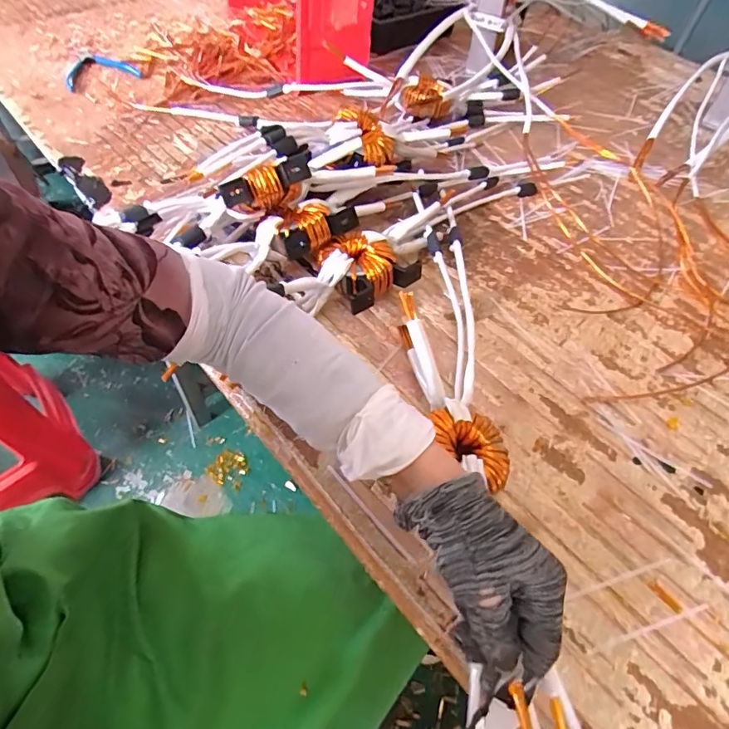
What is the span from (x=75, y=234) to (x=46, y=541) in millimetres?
270

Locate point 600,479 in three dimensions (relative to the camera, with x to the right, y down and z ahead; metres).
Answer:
(0.225, 0.110, 0.454)

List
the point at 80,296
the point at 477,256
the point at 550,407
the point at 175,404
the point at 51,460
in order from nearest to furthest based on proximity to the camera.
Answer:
the point at 80,296 → the point at 550,407 → the point at 477,256 → the point at 51,460 → the point at 175,404

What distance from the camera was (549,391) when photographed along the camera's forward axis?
50.7 centimetres

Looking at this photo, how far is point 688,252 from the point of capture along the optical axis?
653mm

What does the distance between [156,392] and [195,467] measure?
255 millimetres

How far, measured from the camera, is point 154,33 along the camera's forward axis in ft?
3.045

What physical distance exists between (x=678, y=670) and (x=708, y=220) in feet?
2.010

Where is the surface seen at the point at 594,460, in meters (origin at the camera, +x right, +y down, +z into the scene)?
(0.224, 0.094, 0.464)

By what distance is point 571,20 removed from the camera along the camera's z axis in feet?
3.301

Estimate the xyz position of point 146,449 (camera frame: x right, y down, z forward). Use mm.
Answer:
(-546, 213, 1190)

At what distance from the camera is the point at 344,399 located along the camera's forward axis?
324 mm

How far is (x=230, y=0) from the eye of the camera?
1011mm

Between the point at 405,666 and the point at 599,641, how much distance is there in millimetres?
227

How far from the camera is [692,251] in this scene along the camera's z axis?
65.4 cm

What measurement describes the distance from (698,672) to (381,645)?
29.3 centimetres

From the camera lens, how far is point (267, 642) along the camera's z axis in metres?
0.448

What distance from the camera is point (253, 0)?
0.984 m

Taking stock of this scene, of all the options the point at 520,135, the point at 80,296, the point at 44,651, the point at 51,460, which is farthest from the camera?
the point at 51,460

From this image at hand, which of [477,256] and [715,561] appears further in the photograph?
[477,256]

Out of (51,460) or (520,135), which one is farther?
(51,460)

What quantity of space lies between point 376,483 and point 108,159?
60.2cm

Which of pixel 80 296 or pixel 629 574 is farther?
pixel 629 574
